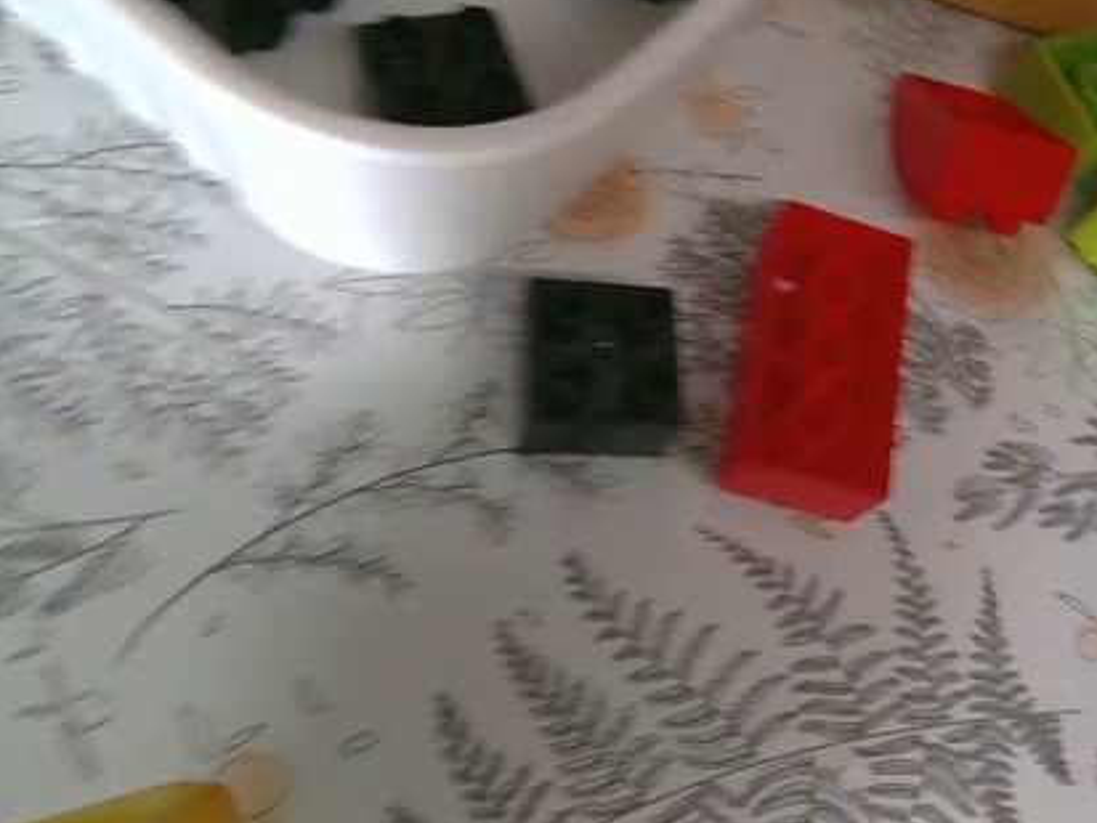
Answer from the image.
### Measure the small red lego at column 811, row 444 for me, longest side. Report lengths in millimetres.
65

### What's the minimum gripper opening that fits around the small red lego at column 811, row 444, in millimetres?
34

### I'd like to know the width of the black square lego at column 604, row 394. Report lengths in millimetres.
30

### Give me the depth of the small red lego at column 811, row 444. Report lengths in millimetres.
211

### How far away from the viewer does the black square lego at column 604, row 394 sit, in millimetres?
205

